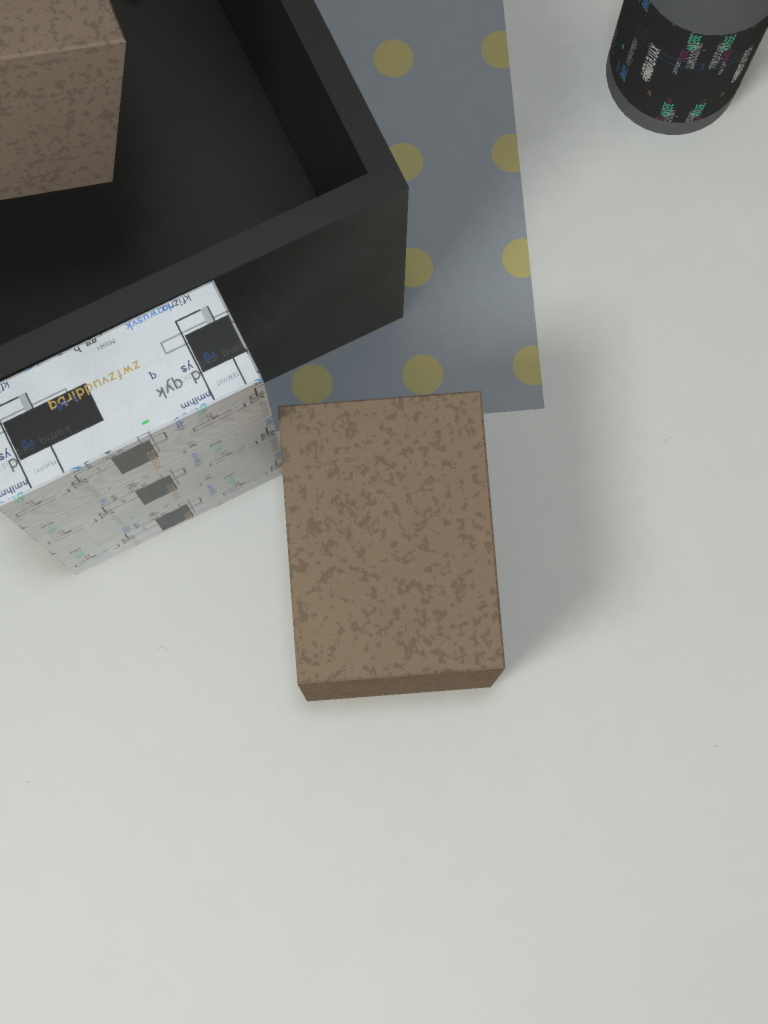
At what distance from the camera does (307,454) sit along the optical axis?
724 millimetres

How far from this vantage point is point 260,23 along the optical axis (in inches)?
29.58

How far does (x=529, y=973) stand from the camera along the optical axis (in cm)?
79.0

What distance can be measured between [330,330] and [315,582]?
0.409 ft

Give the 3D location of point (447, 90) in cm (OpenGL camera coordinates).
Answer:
(2.7, 17.7, -84.6)

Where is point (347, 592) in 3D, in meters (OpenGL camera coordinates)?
(-0.013, -0.029, -0.716)

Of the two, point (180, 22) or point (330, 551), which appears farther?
point (180, 22)

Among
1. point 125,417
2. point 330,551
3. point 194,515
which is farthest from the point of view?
point 194,515

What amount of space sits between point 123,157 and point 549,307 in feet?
0.615

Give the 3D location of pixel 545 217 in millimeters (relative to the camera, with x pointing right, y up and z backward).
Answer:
(67, 122, -838)

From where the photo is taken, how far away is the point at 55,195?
0.836 metres

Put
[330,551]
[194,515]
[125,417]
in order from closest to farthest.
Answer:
[125,417] → [330,551] → [194,515]

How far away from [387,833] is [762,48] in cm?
36.3

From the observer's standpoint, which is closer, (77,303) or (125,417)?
(125,417)

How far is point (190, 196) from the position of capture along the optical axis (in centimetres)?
83.6

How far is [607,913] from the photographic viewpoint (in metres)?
0.793

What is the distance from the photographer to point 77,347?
25.69 inches

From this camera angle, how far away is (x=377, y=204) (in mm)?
665

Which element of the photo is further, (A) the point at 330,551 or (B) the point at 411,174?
(B) the point at 411,174

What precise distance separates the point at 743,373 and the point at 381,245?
191mm

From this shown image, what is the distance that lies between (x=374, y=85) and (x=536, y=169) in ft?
0.252

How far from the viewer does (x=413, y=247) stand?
0.835 m

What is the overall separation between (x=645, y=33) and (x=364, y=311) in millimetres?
151
